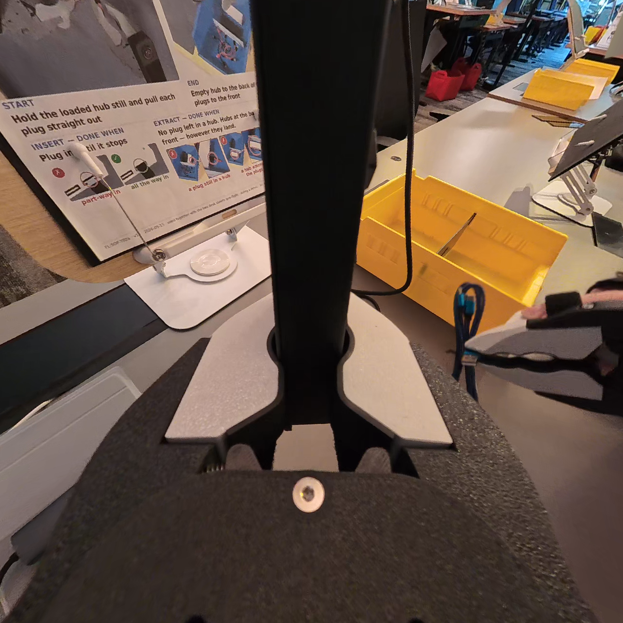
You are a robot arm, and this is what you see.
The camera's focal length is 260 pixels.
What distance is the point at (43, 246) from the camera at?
0.202 m
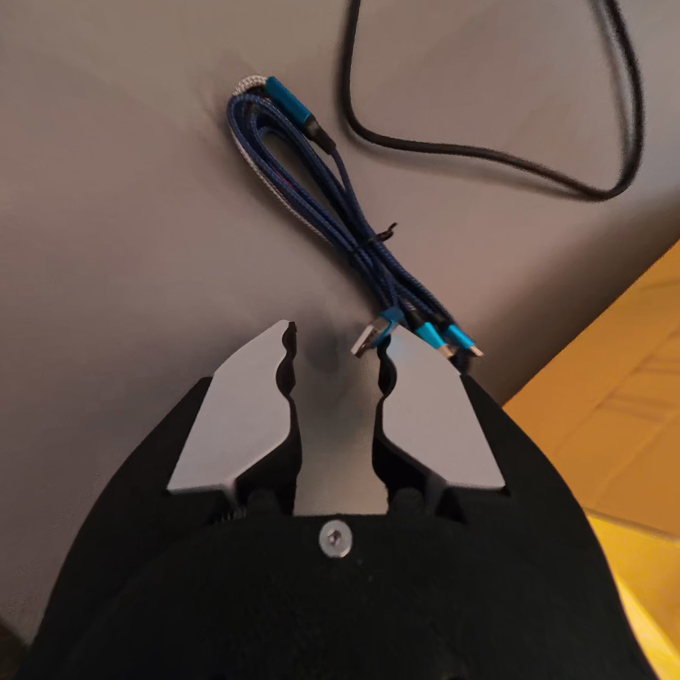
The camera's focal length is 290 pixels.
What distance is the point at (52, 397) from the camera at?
0.137 m
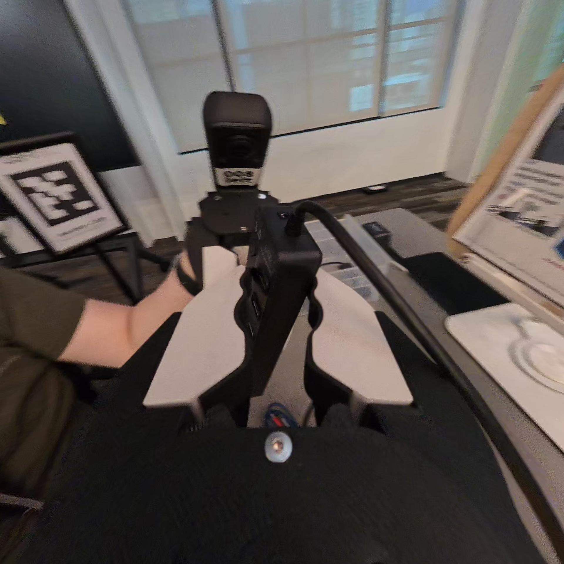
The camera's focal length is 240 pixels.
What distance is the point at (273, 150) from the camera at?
2.583 m
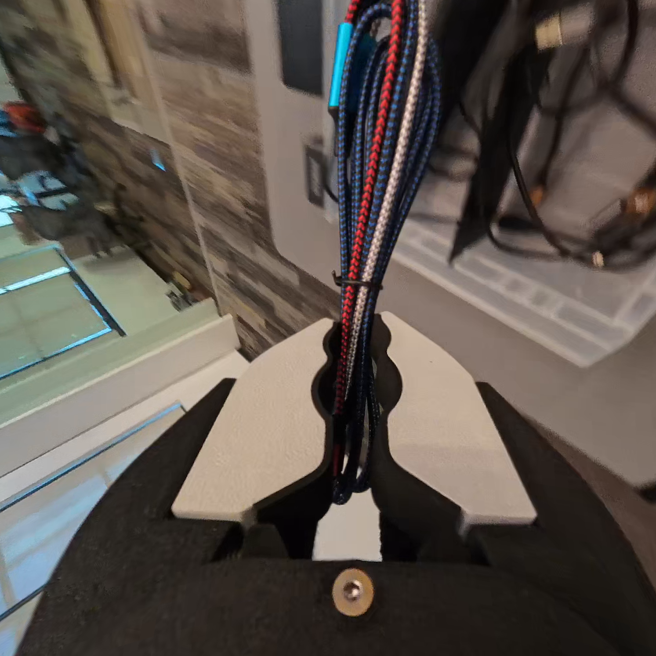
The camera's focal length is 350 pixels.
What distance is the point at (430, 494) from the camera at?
0.064 m
